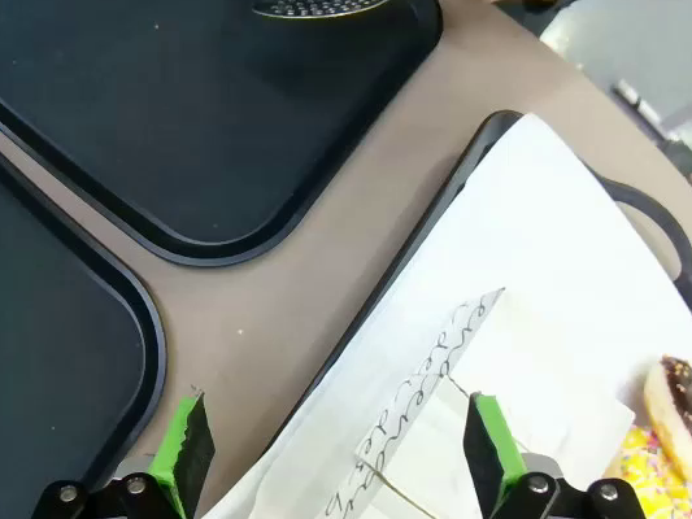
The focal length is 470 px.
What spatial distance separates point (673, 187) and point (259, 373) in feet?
0.89

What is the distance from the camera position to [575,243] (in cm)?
22.0

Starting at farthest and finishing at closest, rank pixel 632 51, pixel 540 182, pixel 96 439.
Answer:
pixel 632 51 > pixel 540 182 > pixel 96 439

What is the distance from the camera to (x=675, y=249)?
242mm

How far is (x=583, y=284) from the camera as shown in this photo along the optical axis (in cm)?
21.6

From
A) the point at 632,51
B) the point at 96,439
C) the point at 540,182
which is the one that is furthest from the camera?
the point at 632,51

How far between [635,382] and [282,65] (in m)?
0.25

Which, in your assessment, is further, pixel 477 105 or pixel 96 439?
pixel 477 105

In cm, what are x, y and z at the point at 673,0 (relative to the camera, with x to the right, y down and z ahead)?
(102.7, -81.6, 105.3)

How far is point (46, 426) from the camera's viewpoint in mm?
175

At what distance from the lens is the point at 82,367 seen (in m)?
0.19

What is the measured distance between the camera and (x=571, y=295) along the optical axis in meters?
0.21

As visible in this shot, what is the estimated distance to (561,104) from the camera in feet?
0.84

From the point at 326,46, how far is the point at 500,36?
0.11 metres

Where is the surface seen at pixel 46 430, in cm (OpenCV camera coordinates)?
(-13.5, 7.6, 17.4)

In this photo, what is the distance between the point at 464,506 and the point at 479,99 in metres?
0.21

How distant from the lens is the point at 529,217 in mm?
219

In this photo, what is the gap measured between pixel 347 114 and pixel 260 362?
0.13 meters

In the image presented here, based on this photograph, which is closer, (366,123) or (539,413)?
(539,413)

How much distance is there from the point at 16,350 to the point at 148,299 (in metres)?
0.07

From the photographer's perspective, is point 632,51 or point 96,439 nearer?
point 96,439

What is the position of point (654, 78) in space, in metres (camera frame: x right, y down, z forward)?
(0.811, -0.480, 0.991)

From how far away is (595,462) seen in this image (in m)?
0.19
